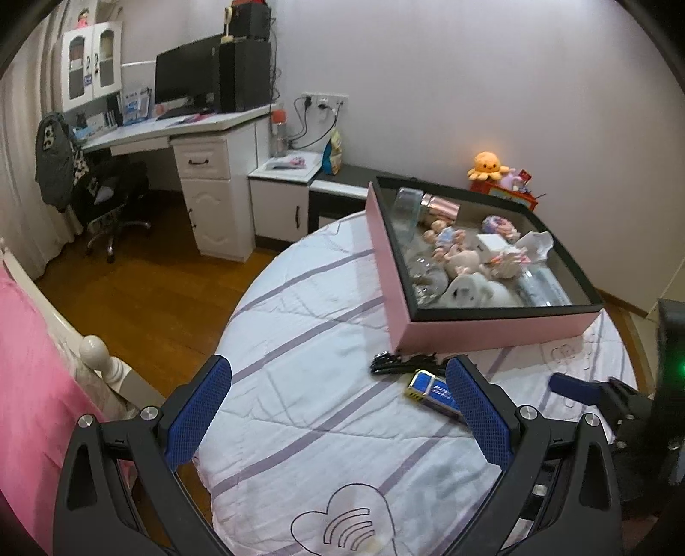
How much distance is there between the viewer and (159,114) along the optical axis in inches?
48.21

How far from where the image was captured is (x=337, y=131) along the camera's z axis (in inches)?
45.73

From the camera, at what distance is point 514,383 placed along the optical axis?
7.50 inches

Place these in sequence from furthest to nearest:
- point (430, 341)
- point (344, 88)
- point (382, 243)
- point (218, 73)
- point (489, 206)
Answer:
point (344, 88) > point (218, 73) > point (489, 206) > point (382, 243) > point (430, 341)

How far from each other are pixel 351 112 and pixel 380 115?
150 mm

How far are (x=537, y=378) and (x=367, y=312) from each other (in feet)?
0.630

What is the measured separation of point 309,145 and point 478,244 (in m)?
1.260

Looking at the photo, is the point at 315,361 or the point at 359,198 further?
the point at 359,198

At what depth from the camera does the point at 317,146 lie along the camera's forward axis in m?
1.304

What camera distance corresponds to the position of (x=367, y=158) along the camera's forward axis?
1.311 m

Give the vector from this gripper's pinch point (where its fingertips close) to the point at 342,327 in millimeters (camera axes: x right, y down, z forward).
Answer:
(6, 5, 94)

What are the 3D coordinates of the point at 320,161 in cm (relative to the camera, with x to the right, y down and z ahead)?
(-7.8, -61.5, 124.8)

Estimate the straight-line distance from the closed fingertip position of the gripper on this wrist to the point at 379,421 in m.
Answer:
0.081

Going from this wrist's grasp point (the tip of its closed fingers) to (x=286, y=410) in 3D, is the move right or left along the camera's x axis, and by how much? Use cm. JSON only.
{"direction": "left", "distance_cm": 3.5}

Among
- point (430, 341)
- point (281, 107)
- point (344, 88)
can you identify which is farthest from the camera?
point (281, 107)

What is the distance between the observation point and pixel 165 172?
164.4 centimetres

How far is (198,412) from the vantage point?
7.5 centimetres

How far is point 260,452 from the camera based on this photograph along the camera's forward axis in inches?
5.63

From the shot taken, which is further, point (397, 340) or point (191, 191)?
point (191, 191)

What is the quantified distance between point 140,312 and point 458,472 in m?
1.349

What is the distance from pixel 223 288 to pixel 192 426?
1.200 metres

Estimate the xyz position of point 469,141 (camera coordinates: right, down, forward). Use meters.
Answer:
(0.688, -0.724, 1.096)

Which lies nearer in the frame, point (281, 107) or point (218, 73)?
point (218, 73)

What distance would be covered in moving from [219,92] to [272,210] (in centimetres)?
65.0

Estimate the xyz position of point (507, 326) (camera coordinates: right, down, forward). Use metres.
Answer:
(0.149, 0.040, 0.193)

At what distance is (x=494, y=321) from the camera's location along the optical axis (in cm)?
18.5

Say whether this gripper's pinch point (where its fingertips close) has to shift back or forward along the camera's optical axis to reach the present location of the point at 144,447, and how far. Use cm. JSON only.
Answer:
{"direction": "back", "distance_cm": 8.4}
